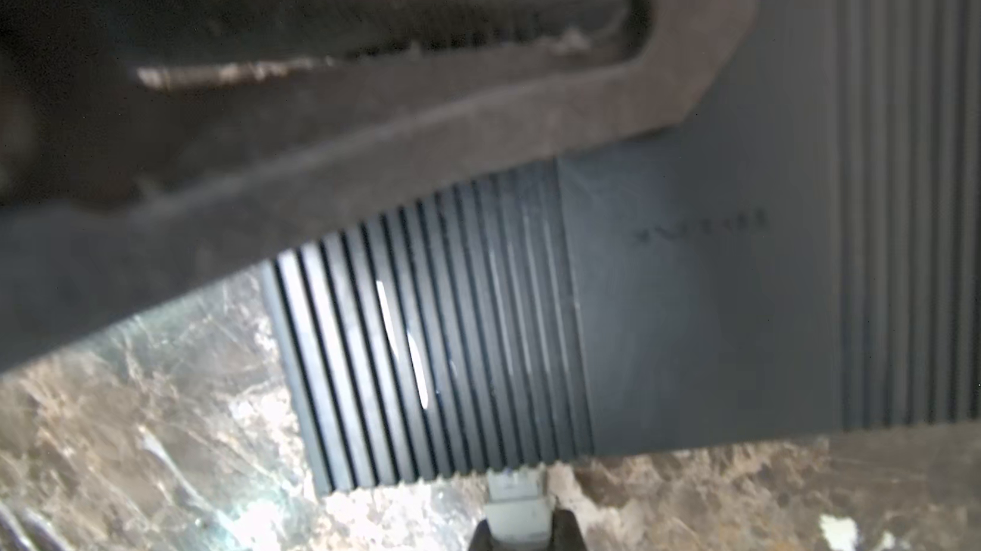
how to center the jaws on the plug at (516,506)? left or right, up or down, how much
Left: 1 mm, then up: 15 mm.
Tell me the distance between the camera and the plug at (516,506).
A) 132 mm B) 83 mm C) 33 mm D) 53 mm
B
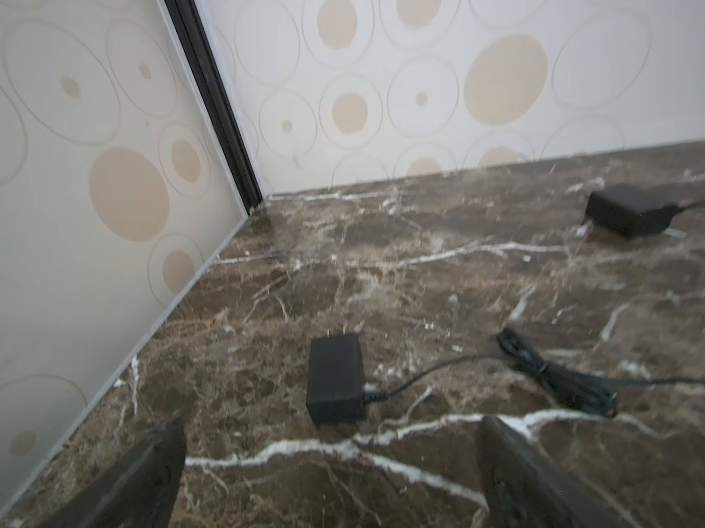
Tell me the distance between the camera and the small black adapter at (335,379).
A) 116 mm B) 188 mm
B
